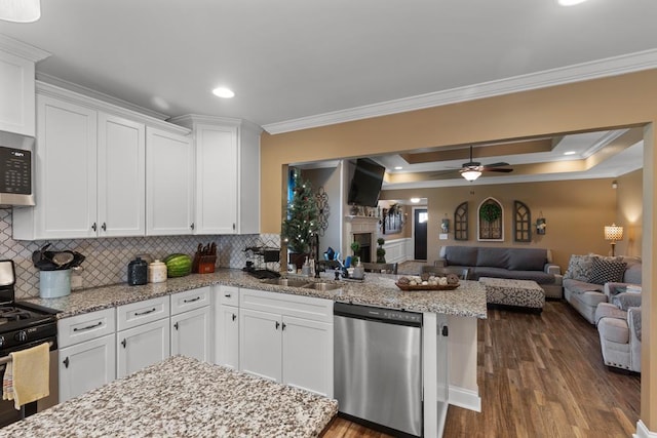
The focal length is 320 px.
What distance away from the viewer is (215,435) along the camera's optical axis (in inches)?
31.7

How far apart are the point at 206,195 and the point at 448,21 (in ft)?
8.75

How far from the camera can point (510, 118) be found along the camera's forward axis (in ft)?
8.20

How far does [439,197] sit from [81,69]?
7.51m

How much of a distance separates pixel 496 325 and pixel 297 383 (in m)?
3.42

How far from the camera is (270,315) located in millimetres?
2803

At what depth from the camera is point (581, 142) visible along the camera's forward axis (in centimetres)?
484

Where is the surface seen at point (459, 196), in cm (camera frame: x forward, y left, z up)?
(795, -328, 57)

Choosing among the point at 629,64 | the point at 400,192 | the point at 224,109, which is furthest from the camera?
the point at 400,192

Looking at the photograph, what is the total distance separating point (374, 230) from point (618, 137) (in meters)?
4.26

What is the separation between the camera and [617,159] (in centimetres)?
501

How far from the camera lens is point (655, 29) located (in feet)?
5.96

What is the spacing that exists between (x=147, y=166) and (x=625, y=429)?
4394 mm

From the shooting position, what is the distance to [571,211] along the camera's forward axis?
22.5ft

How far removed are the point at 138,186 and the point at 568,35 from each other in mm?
3334

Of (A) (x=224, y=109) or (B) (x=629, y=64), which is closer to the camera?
(B) (x=629, y=64)

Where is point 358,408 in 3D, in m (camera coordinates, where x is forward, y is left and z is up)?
(2.39, -0.23, -1.43)

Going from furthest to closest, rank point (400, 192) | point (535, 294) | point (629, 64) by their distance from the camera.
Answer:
1. point (400, 192)
2. point (535, 294)
3. point (629, 64)

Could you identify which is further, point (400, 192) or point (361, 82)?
point (400, 192)

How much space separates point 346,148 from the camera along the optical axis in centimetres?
317

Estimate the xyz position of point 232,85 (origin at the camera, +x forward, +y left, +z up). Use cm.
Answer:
(259, 78, 109)

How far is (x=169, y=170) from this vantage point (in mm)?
3090

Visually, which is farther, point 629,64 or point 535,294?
point 535,294
